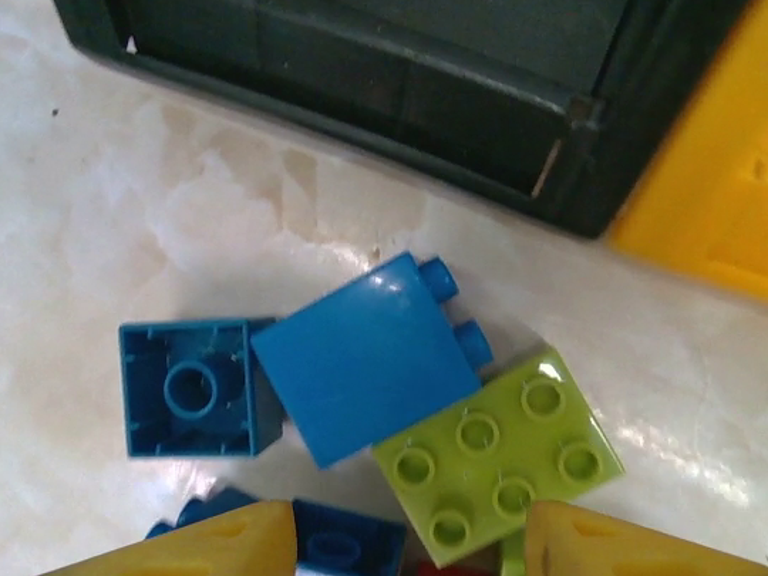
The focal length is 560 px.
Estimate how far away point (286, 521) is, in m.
0.09
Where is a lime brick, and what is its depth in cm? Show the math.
Position in the image: (522, 443)
Endpoints: (405, 512), (588, 408)
Size in pixels = sqrt((588 - 405)**2 + (512 - 408)**2) = 210 px
Actual size ~ 4.7 cm
Depth = focal length * actual size / size in pixels = 560 * 4.7 / 210 = 12.5 cm
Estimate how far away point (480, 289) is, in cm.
14.2
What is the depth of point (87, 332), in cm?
15.6
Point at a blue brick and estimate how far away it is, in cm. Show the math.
Position in the image: (370, 360)
Endpoints: (284, 405), (446, 319)
Size in pixels = sqrt((446 - 284)**2 + (405 - 319)**2) = 183 px
Actual size ~ 3.8 cm
Depth = focal length * actual size / size in pixels = 560 * 3.8 / 183 = 11.6 cm
